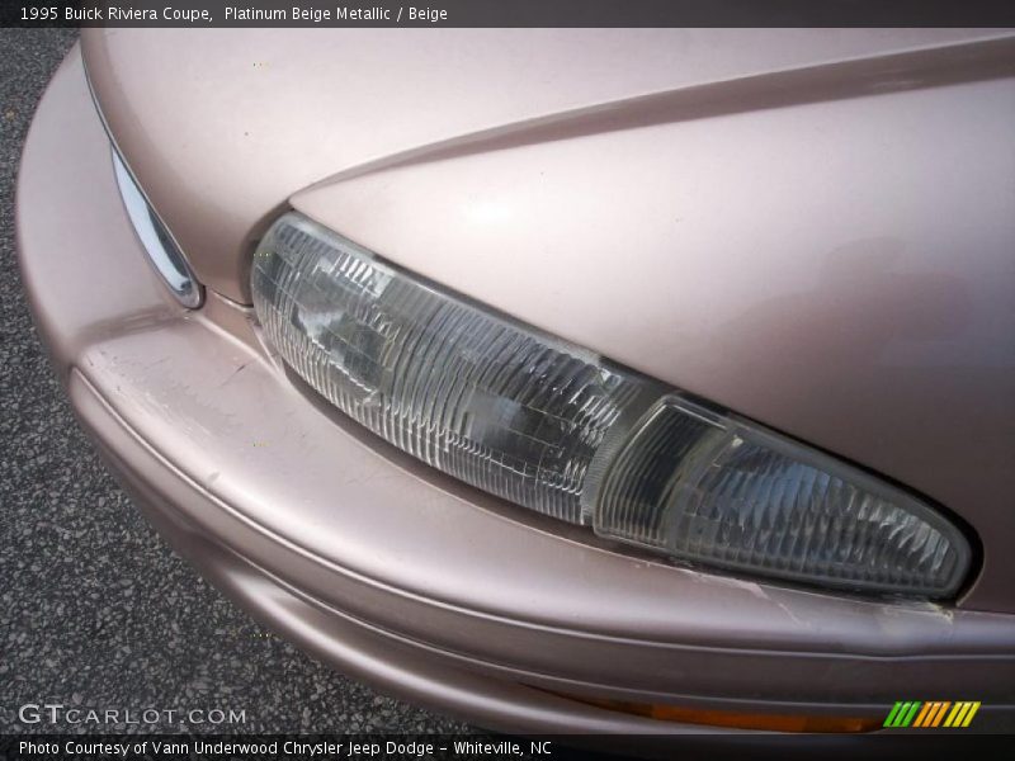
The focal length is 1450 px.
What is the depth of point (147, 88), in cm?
119.6
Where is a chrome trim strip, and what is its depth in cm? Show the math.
Pixel: (149, 221)
Edge pixels: (80, 53), (192, 307)
Apparent size = √((192 - 80)² + (307 - 53)²) = 278 px
True size ≈ 24.5 cm
Distance from the camera = focal length · true size / apparent size = 1450 · 24.5 / 278 = 127.8 cm
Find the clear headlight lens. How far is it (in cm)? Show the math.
Pixel: (582, 426)
Edge pixels: (253, 284), (958, 584)
Apparent size = √((958 - 253)² + (584 - 284)²) = 766 px
True size ≈ 55.6 cm
Distance from the camera = focal length · true size / apparent size = 1450 · 55.6 / 766 = 105.2 cm
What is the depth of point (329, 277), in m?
1.101
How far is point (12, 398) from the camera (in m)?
1.732
